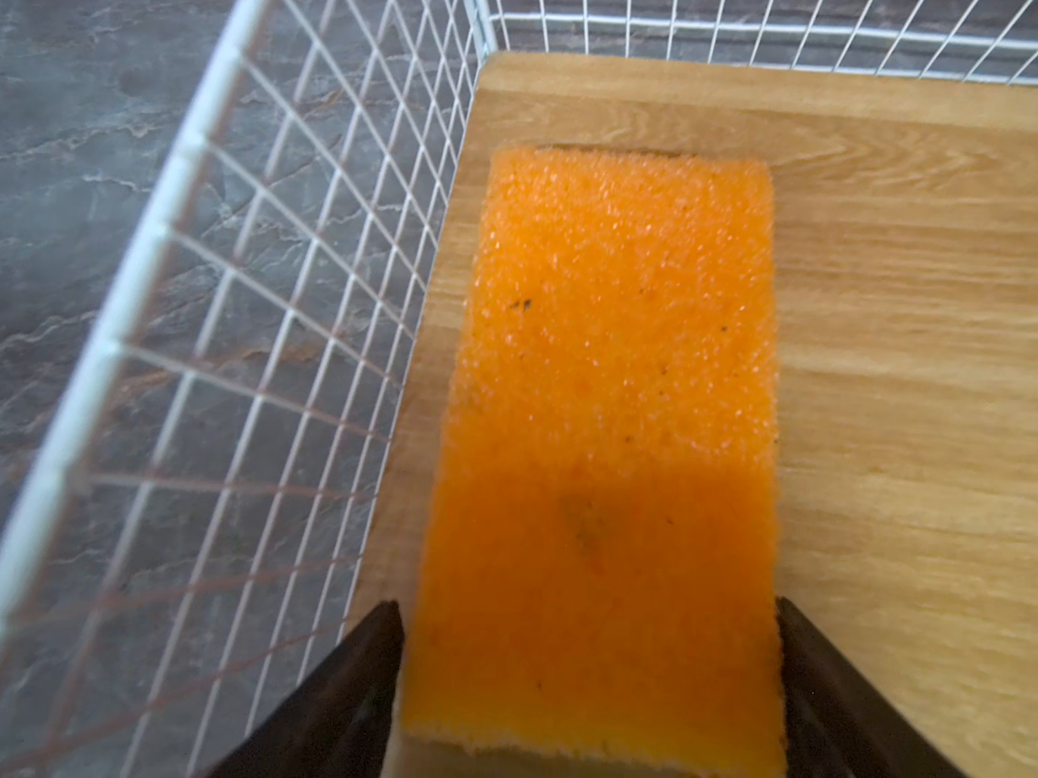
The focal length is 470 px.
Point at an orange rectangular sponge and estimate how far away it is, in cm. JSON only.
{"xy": [593, 638], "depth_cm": 8.3}
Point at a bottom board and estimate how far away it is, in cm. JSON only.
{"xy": [1011, 236], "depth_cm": 12.4}
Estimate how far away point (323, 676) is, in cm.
7.4
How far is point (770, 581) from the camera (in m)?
0.084
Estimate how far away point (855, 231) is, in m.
0.127
